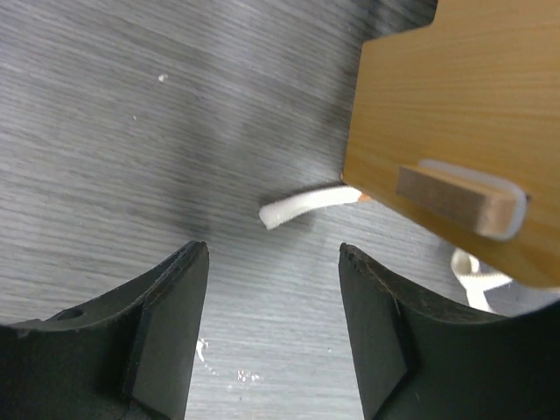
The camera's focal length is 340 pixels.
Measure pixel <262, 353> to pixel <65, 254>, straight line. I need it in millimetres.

109 millimetres

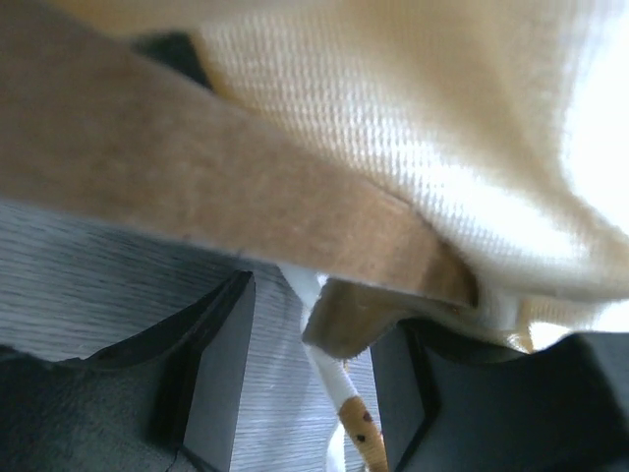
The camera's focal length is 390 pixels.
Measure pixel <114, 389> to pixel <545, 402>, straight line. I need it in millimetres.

49 millimetres

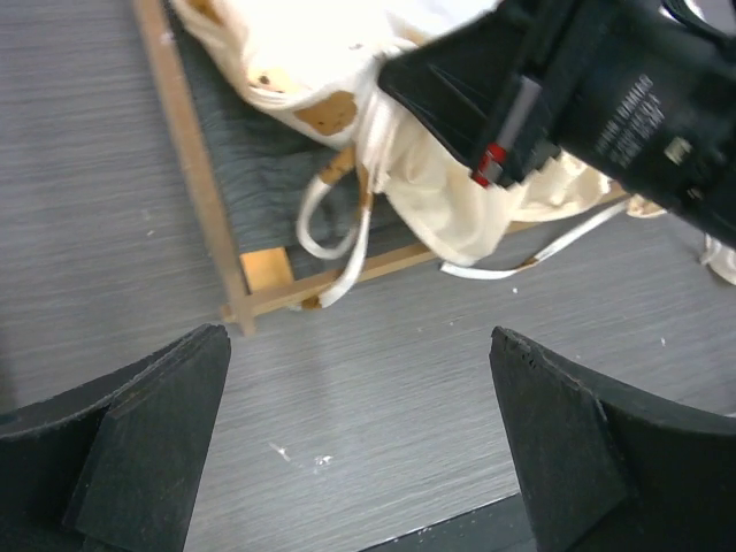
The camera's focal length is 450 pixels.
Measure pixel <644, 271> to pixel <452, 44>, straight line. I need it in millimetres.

428 millimetres

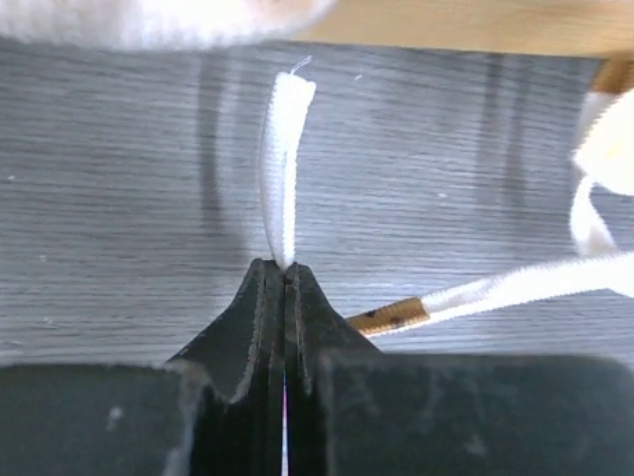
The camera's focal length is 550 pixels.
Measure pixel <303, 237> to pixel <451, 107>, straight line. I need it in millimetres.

71 millimetres

